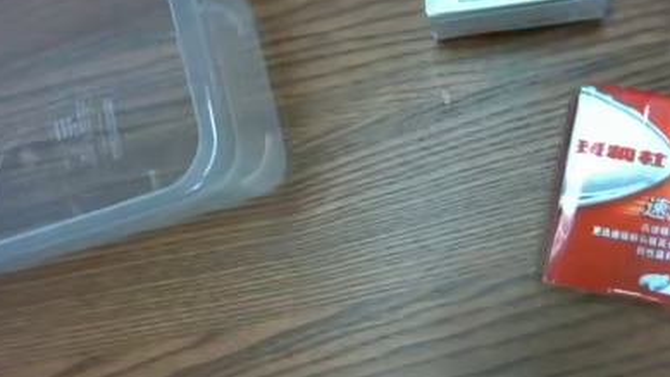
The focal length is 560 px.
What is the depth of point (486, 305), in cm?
27.5
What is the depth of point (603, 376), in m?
0.266
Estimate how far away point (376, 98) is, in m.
0.284
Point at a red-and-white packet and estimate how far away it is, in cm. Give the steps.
Pixel: (657, 145)
Endpoints: (632, 296), (665, 97)
Size in the image = sqrt((665 - 632)^2 + (296 - 97)^2) = 202 px
True size ≈ 8.5 cm
Distance from the camera = focal length * true size / size in the image = 560 * 8.5 / 202 = 23.6 cm
